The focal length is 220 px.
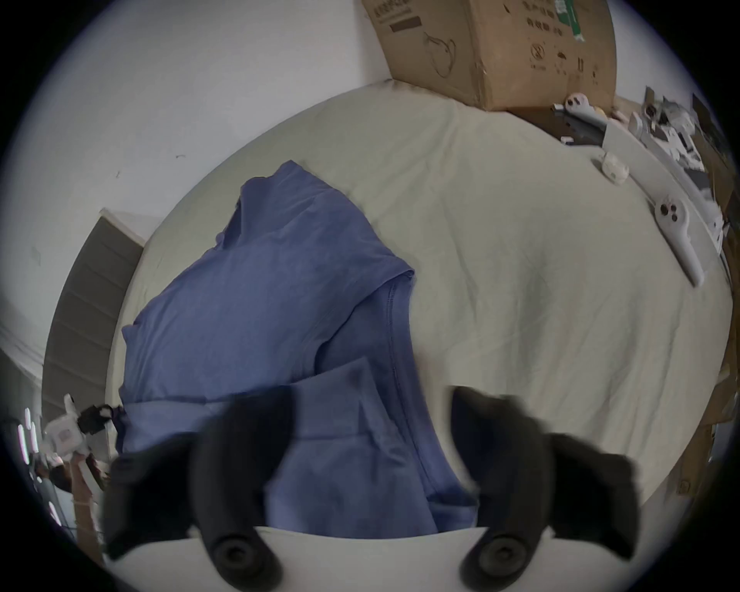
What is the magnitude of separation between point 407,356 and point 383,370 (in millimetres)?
20

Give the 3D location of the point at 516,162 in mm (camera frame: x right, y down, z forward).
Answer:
(181, -166, 198)

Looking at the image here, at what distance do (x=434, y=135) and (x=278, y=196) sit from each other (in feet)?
0.83

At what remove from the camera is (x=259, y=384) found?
17.6 centimetres

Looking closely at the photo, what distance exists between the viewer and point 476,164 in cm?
21.1

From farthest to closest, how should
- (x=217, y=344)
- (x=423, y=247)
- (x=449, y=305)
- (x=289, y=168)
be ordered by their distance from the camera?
(x=289, y=168) → (x=217, y=344) → (x=423, y=247) → (x=449, y=305)

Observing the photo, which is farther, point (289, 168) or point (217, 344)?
point (289, 168)

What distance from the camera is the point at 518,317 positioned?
136 mm

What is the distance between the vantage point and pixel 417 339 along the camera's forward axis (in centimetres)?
15.3

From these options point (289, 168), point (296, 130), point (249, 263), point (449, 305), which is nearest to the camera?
point (449, 305)

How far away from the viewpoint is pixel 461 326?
0.483ft

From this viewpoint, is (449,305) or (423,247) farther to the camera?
(423,247)

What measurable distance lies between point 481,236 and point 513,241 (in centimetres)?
3.0

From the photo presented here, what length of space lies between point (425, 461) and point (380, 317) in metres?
0.11

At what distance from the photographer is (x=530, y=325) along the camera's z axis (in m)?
0.13

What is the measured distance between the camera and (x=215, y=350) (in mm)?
210

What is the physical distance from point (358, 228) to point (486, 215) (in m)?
0.12

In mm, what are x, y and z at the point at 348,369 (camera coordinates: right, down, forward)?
(-16, 55, 159)

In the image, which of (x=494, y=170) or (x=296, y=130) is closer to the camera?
(x=494, y=170)

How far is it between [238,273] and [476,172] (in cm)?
31.8

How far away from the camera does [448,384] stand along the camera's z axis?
0.440 ft

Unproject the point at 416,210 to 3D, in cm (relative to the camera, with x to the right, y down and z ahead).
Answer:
(4.6, -8.6, 20.5)

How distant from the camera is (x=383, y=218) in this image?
213 millimetres
